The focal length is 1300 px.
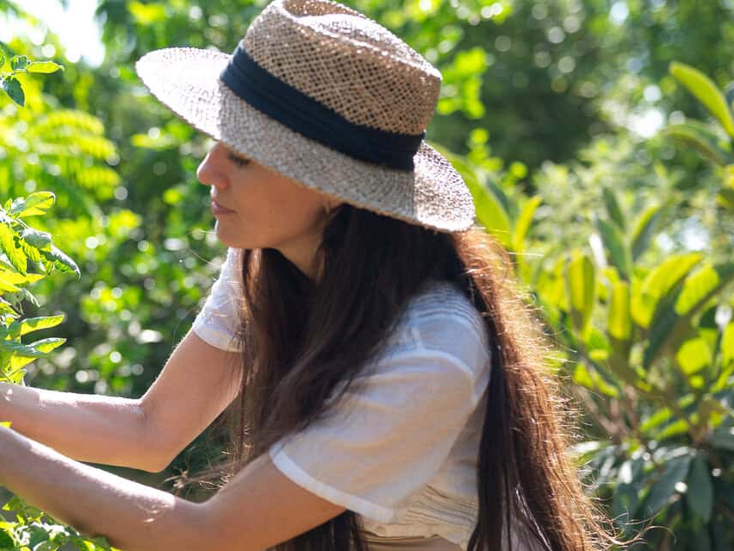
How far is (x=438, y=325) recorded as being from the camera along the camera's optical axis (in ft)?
5.35

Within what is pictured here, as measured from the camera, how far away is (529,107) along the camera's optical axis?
15.5 meters

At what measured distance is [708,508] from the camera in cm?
339

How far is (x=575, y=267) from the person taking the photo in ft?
11.7

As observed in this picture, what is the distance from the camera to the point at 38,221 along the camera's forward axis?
4163 mm

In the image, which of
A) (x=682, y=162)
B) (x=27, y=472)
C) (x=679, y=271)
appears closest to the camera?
(x=27, y=472)

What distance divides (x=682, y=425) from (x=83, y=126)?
241 centimetres

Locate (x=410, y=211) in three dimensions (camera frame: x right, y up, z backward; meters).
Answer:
(0.05, 0.08, -1.65)

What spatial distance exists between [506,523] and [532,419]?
5.5 inches

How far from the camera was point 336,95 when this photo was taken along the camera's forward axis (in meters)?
1.65

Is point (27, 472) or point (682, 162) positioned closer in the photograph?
point (27, 472)

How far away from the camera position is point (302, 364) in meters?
1.65

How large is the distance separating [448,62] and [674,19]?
883 centimetres

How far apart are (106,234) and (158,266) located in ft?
0.77

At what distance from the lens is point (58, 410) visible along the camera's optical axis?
173cm

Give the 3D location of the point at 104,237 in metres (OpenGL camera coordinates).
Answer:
(-0.98, 0.14, -4.80)

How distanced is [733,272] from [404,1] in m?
2.18

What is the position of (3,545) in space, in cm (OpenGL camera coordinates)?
(-36, -27, -126)

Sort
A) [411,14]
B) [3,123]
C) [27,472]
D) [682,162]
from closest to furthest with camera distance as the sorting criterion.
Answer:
[27,472], [3,123], [411,14], [682,162]

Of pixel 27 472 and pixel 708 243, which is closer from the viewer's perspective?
pixel 27 472

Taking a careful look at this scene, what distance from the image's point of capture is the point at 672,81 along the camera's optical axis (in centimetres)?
1366

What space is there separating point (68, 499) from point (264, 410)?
51cm

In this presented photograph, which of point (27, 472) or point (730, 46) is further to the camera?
point (730, 46)
